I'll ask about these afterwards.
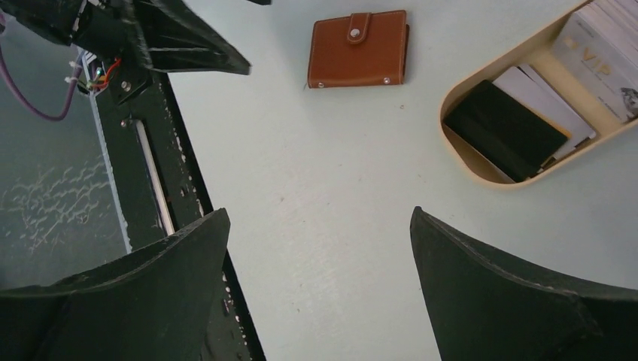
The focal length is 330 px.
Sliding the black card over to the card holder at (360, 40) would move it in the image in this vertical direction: up.
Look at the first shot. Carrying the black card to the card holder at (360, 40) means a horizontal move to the left in the frame.
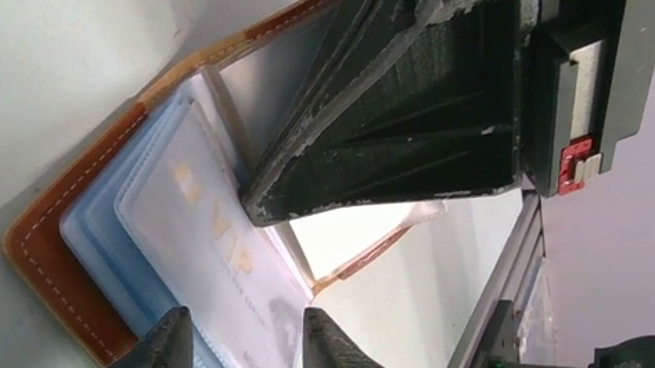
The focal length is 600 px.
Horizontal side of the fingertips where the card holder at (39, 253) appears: left
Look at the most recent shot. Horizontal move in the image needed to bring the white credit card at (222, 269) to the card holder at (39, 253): left.
